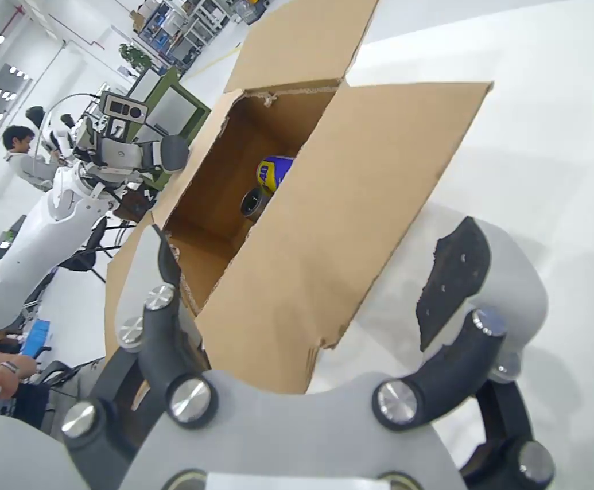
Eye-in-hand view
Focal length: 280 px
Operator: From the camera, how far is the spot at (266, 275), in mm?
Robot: 183 millimeters
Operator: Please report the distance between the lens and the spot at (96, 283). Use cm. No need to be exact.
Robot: 330 centimeters
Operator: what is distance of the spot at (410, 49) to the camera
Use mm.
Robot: 393 millimeters
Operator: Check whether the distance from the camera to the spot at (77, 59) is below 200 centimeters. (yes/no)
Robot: no
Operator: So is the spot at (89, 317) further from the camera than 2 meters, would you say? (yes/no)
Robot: yes
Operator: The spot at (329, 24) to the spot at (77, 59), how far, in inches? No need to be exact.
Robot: 304 inches
